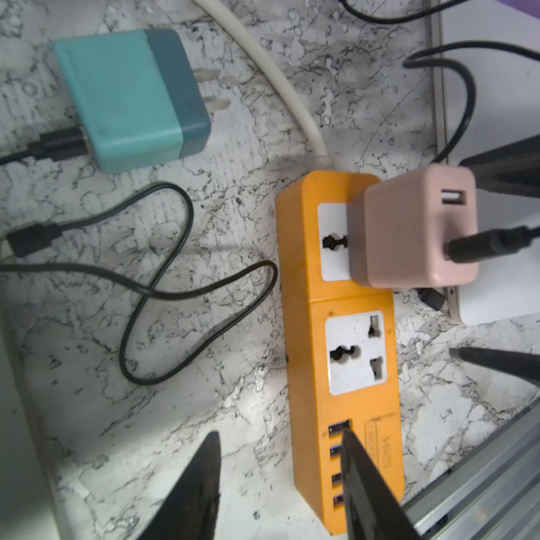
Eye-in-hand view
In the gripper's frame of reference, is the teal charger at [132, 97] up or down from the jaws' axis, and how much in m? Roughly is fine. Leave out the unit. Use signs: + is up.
0.09
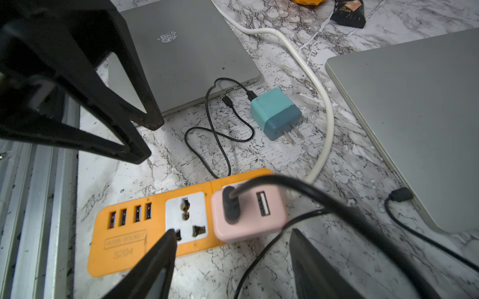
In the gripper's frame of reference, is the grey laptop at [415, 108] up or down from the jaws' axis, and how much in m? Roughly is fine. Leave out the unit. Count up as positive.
0.04
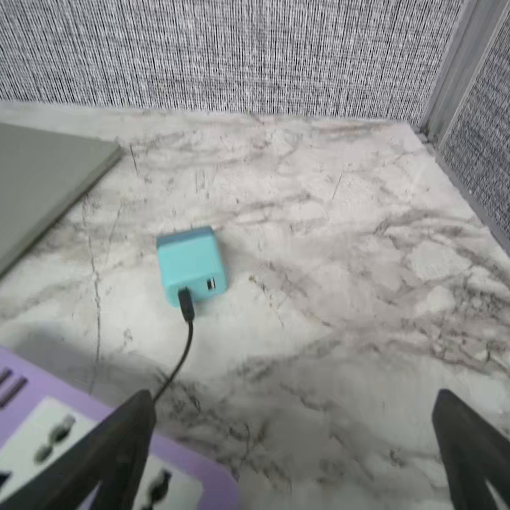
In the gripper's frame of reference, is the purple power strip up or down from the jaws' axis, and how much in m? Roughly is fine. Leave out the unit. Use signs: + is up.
-0.03
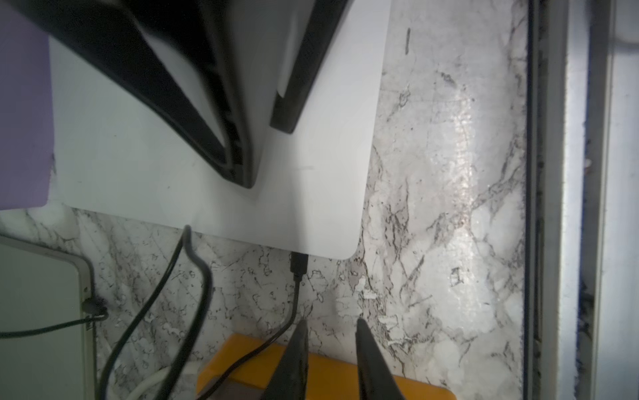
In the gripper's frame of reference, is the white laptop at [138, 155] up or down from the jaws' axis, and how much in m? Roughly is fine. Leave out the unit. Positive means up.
0.05
